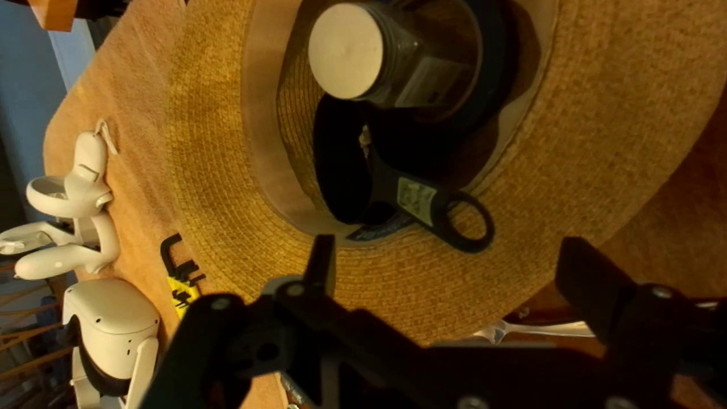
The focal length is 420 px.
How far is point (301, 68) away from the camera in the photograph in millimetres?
278

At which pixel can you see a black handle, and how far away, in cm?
[417,199], 18.3 cm

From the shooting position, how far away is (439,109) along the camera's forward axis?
25.9 centimetres

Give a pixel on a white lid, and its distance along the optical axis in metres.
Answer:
(346, 51), 0.193 metres

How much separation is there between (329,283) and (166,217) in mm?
481

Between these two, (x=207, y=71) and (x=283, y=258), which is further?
(x=207, y=71)

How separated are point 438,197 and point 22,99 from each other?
3.810m

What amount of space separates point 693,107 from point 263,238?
0.709ft

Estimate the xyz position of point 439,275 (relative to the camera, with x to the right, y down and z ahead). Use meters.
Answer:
(0.033, 0.031, 0.186)

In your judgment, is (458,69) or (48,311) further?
(48,311)

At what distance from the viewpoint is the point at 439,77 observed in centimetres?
23.0

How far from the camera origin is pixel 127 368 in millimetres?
575

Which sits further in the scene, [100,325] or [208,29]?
[100,325]

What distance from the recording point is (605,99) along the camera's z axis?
0.497ft

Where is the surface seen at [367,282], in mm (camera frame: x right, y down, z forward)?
(0, 38, 206)

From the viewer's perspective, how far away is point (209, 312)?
10.3 cm

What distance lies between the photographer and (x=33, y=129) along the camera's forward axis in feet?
9.765

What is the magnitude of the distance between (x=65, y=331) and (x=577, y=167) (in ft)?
2.361

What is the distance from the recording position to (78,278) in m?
0.784
